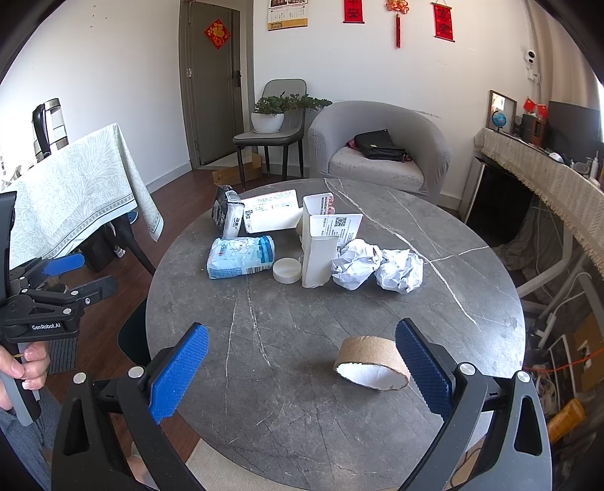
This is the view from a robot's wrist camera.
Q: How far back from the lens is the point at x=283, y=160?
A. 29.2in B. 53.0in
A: B
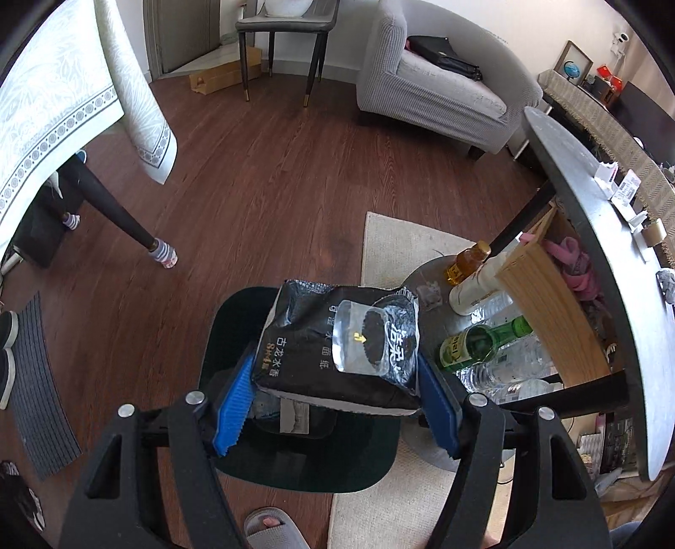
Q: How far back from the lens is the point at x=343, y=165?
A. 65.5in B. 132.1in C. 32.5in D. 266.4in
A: C
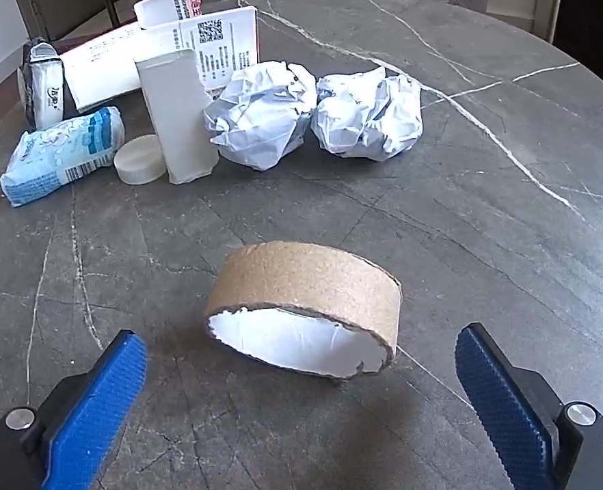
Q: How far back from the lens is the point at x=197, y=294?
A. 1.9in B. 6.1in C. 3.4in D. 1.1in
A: B
